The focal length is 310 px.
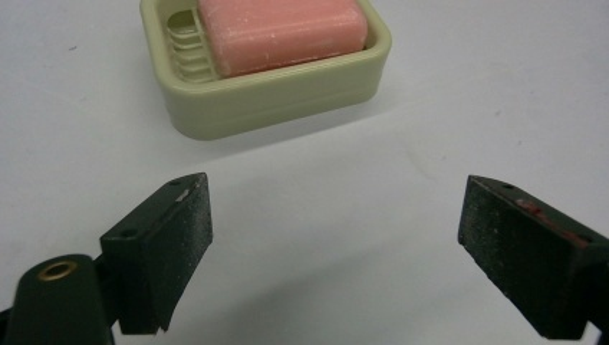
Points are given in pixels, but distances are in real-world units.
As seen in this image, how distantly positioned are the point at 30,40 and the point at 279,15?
0.501ft

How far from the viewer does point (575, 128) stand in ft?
0.631

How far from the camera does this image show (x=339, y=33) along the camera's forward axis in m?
0.151

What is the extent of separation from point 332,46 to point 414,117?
6.6 cm

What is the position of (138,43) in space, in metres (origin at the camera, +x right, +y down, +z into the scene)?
(-0.101, -0.079, 0.189)

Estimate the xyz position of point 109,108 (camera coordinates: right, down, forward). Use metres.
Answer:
(-0.104, -0.034, 0.166)

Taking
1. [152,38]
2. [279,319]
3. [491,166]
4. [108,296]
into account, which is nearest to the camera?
[108,296]

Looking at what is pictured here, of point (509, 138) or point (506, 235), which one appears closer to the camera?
point (506, 235)

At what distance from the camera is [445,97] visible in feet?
0.636

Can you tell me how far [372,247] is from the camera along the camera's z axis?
5.71 inches

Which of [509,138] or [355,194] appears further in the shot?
[509,138]

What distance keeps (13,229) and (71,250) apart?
27 mm

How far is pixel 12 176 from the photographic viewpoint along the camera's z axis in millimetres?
144

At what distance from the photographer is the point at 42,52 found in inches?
7.02

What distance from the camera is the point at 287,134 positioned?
169 millimetres

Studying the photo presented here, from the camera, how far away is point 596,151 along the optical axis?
185 millimetres

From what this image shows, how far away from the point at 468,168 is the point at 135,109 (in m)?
0.184

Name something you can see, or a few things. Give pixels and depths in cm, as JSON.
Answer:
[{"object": "cream soap dish", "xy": [273, 101], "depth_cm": 15.5}, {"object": "pink soap bar", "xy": [282, 33], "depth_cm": 14.4}]
